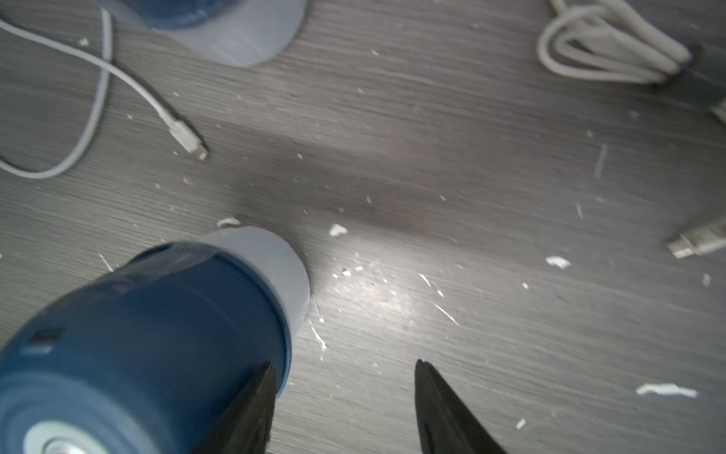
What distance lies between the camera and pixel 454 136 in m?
0.144

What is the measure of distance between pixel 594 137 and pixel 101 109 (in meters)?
0.298

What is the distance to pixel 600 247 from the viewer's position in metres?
0.147

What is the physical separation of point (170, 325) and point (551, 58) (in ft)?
0.662

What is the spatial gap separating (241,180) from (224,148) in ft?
0.070

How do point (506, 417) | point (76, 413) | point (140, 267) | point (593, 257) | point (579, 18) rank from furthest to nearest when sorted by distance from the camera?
point (506, 417) → point (593, 257) → point (579, 18) → point (140, 267) → point (76, 413)

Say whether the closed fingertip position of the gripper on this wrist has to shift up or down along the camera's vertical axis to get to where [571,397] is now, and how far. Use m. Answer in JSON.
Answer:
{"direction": "down", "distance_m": 0.054}

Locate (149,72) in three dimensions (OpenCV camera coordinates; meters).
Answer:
(-0.125, -0.091, 0.159)

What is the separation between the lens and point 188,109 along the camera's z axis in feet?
0.528

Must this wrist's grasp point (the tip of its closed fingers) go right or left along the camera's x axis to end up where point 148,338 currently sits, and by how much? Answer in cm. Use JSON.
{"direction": "left", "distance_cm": 6.2}

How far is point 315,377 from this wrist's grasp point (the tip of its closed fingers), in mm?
114

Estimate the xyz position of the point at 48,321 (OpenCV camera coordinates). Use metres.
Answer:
(-0.091, 0.026, 0.077)

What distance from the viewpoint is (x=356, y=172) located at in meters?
0.156

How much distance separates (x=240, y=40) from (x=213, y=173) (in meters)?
0.080

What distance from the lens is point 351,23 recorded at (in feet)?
0.456

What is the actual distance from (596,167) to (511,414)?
6.25 inches

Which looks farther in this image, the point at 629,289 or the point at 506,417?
the point at 506,417

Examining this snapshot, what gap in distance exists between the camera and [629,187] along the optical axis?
0.455 feet

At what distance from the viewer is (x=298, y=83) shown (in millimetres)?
149

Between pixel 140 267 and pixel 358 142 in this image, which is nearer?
pixel 140 267

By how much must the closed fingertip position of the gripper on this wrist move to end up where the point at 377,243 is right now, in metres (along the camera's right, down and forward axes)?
(0.017, -0.042, 0.069)

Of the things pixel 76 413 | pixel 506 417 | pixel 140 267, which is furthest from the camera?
pixel 506 417

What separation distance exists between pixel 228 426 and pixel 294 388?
0.146 meters

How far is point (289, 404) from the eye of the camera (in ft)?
0.659

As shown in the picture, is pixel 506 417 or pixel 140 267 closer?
pixel 140 267

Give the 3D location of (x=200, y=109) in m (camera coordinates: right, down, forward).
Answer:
(-0.094, -0.070, 0.160)

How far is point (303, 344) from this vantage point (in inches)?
7.38
